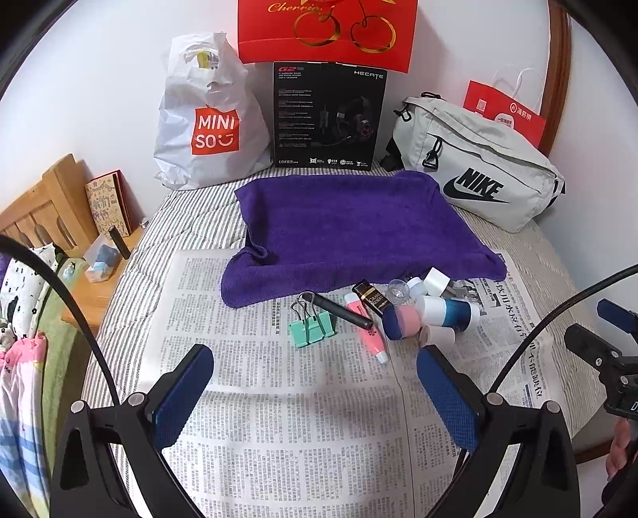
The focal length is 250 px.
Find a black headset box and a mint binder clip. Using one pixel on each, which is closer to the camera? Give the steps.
Black headset box: pixel (326, 105), depth ≈ 37.8 cm
Mint binder clip: pixel (313, 328), depth ≈ 24.2 cm
Comparison: 24.2 < 37.8
Closer: mint binder clip
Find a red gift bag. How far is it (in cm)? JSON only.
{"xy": [483, 99], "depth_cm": 34.0}
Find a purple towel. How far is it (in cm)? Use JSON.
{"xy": [322, 232], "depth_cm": 34.6}
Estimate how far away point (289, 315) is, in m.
0.265
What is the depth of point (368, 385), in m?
0.212
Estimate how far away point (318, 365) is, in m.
0.228
